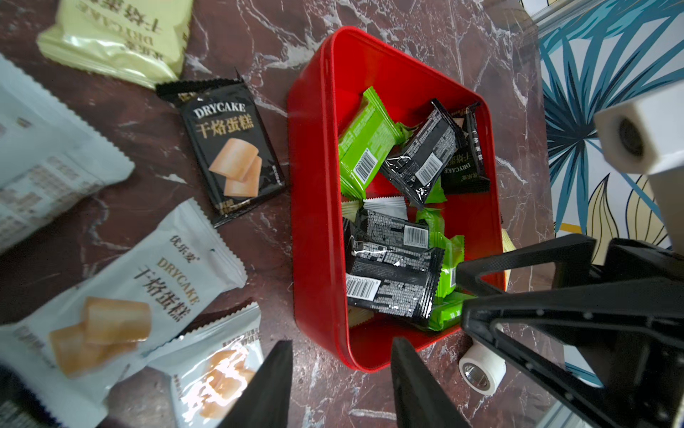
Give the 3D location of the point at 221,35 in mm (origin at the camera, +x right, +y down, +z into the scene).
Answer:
(-77, -107, 154)

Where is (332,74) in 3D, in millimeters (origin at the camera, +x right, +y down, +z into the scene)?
(-5, -69, 128)

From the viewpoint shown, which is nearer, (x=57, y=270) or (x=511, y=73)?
(x=57, y=270)

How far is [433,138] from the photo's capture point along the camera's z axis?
8.46 inches

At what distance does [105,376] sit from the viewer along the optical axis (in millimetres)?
103

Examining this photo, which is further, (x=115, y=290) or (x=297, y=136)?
(x=297, y=136)

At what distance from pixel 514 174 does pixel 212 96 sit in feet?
1.467

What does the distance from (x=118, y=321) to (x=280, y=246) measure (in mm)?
85

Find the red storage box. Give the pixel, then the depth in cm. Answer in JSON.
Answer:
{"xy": [314, 192], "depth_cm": 14.0}

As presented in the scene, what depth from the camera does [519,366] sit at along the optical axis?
0.113 meters

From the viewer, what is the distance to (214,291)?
128mm

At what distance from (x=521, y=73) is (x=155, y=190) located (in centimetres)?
59.5

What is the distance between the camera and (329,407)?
0.177 m

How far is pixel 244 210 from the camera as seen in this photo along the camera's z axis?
145mm

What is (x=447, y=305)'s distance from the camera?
0.188 metres

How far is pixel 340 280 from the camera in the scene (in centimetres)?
12.1

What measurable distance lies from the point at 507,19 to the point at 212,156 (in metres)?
0.563

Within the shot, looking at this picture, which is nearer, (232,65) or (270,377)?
(270,377)
